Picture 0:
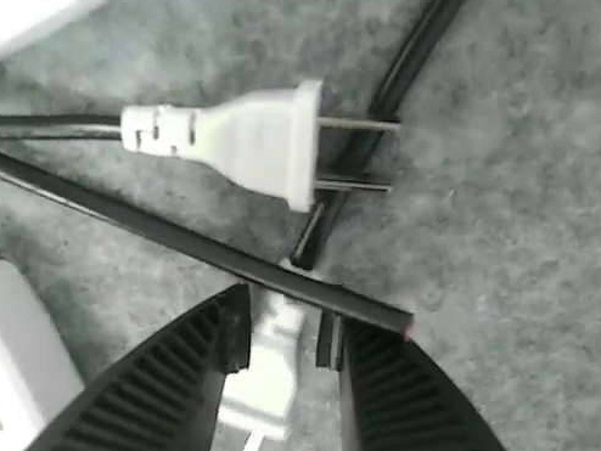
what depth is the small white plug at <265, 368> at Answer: 12.1 cm.
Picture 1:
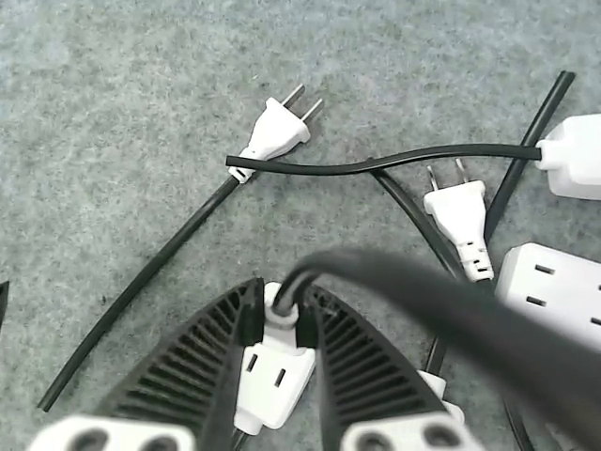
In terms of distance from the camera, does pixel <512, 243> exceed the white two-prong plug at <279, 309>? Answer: Yes.
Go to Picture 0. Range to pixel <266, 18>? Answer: 10.5 cm.
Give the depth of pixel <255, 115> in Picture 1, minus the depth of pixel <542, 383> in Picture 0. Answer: 7.6 cm.
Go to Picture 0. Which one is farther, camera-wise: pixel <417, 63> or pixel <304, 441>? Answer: Pixel <304, 441>.
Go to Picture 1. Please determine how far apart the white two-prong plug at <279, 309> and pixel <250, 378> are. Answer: 5.0 cm.
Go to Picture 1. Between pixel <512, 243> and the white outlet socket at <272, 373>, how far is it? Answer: 11.1 cm.
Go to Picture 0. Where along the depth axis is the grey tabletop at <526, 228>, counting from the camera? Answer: 11.8 cm.
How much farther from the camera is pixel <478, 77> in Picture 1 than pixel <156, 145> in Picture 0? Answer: 8.9 cm.
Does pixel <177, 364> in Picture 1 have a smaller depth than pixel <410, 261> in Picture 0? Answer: Yes.
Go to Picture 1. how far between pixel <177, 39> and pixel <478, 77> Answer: 15.3 cm.
